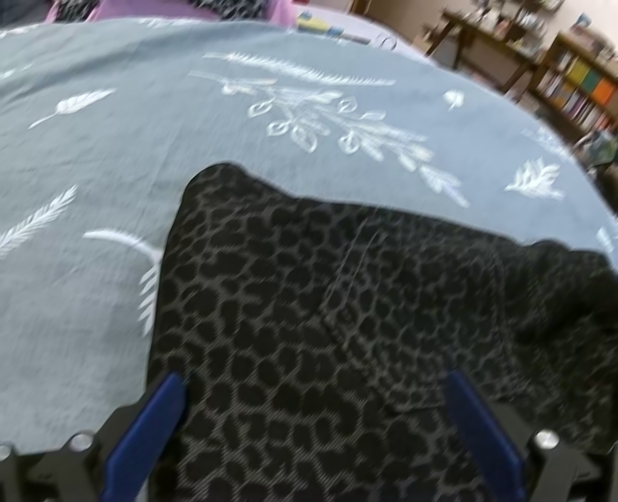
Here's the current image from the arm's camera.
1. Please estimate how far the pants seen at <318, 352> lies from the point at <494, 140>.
57.1 centimetres
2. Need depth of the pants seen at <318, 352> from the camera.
13.1 centimetres
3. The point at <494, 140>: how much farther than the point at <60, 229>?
33.8 centimetres
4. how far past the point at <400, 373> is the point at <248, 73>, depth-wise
27.8 centimetres
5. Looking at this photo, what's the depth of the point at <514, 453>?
5.8 centimetres
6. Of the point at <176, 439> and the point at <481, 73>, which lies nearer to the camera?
The point at <176, 439>
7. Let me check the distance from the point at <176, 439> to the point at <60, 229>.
17.2 centimetres
